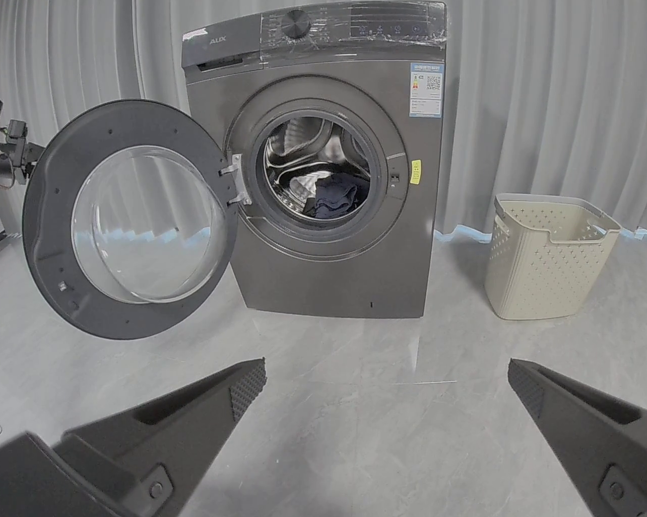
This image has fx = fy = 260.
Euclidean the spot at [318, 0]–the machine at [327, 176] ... 70.2 cm
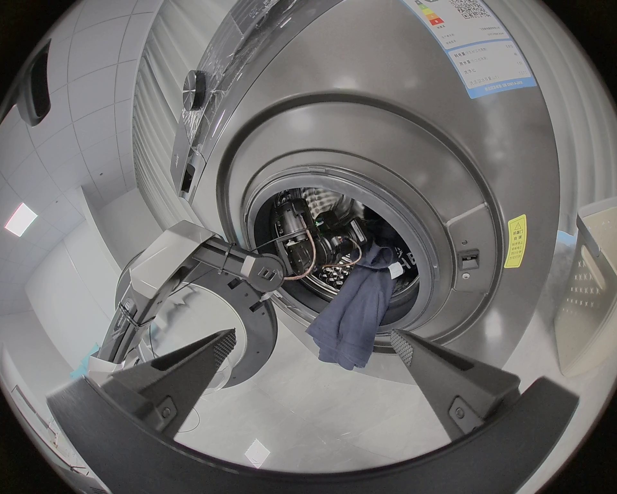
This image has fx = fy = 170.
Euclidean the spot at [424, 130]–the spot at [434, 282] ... 15.4 cm
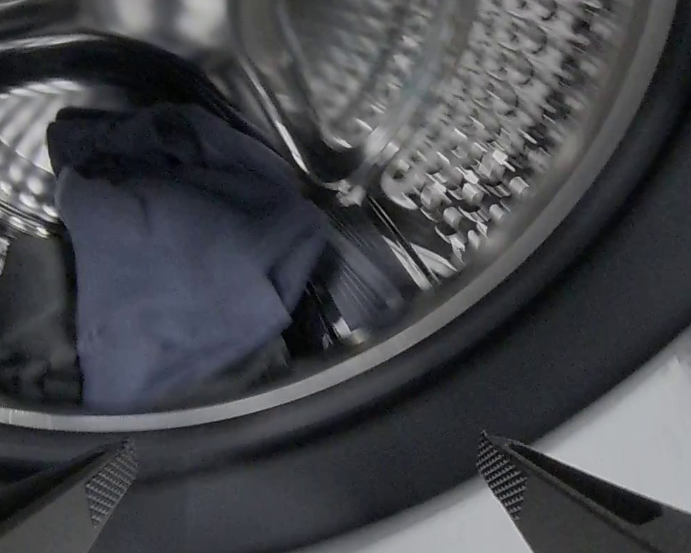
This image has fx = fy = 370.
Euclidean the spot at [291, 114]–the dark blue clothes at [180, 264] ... 19.6 cm
